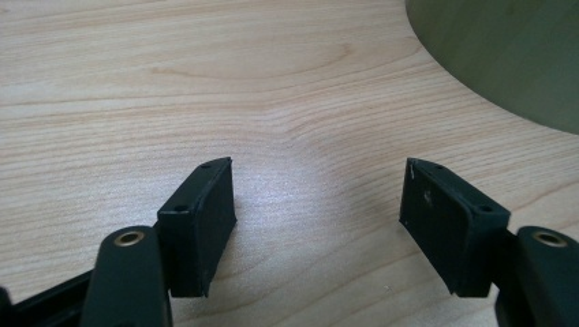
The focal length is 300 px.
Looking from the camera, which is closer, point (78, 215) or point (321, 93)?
point (78, 215)

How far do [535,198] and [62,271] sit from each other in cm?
17.8

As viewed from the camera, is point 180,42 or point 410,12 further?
point 410,12

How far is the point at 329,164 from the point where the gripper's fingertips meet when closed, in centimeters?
1.3

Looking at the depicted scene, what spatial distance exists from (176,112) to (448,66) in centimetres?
13.6

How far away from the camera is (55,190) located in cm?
10.7

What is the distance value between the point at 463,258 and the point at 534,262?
0.015m

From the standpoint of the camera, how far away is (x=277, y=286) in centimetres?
9.8

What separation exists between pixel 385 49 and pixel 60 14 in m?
0.169

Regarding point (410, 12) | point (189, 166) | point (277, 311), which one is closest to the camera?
point (277, 311)

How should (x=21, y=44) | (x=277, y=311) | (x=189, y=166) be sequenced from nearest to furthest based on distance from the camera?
(x=277, y=311), (x=189, y=166), (x=21, y=44)

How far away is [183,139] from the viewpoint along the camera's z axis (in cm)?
12.2

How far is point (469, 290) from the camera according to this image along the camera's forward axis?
0.233 ft

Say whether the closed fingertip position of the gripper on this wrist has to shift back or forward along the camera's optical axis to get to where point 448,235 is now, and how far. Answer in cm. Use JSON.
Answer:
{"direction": "back", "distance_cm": 4.0}

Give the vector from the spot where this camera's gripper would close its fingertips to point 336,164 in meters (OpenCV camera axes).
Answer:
(0.010, -0.007, 0.008)

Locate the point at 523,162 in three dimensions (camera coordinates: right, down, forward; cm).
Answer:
(10.3, 0.0, 13.0)

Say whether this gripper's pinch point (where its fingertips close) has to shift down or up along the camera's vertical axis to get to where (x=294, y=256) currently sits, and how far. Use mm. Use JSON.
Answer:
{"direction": "down", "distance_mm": 25}

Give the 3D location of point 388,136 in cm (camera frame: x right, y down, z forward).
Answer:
(4.4, -1.2, 13.1)

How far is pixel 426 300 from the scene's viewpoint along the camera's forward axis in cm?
9.9

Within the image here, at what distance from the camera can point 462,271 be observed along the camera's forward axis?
0.069m

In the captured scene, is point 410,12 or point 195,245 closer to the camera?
point 195,245

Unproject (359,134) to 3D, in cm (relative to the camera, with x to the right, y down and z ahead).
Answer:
(3.1, -1.3, 13.0)

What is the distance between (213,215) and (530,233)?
72 millimetres

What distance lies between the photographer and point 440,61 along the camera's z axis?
0.155m

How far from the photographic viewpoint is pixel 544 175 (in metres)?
0.127

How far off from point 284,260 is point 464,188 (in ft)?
0.198

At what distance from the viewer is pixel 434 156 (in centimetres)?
12.8
